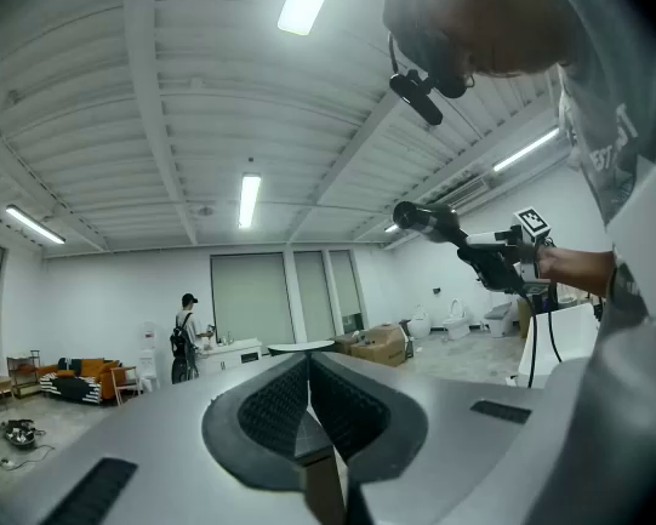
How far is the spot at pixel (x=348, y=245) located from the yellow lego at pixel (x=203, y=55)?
I'd need a view that shows the yellow lego, and this one doesn't.

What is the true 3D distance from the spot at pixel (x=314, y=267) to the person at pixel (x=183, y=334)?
3.04 meters

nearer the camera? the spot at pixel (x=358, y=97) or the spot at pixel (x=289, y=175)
The spot at pixel (x=358, y=97)

